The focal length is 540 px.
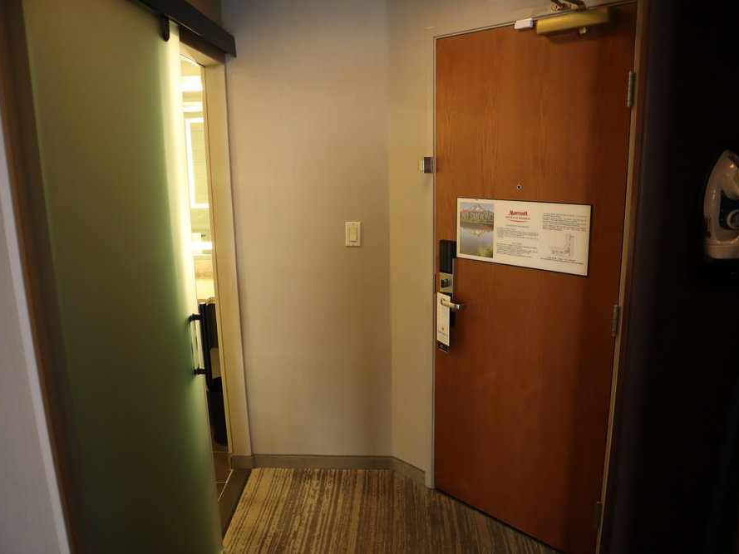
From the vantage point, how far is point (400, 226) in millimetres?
2591

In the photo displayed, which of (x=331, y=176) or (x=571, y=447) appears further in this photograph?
(x=331, y=176)

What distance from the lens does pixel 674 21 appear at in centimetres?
109

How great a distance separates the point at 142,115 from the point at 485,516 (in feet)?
7.21

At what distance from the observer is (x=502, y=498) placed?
2451mm

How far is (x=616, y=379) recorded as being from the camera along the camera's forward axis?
201cm

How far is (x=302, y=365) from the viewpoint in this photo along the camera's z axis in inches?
111

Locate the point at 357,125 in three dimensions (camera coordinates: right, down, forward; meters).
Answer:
(-0.06, -0.71, 2.57)

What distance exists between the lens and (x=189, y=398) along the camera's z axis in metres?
1.97

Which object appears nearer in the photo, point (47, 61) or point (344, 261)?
point (47, 61)

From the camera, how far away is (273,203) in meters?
2.66

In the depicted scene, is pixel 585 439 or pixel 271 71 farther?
pixel 271 71

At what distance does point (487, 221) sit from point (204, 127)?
4.64ft

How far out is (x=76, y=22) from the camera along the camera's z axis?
131cm

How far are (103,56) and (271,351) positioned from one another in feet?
5.61

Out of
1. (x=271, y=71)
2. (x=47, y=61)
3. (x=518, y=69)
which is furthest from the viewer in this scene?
(x=271, y=71)

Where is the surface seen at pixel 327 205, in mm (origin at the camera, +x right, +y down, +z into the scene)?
(-203, -348, 2648)

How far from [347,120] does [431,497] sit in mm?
1866

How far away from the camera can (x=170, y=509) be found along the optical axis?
1800 millimetres

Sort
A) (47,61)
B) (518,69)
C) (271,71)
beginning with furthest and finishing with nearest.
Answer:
(271,71), (518,69), (47,61)

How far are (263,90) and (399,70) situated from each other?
648mm

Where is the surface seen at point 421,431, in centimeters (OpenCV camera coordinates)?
(26, 77, 271)

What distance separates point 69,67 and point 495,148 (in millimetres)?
1519
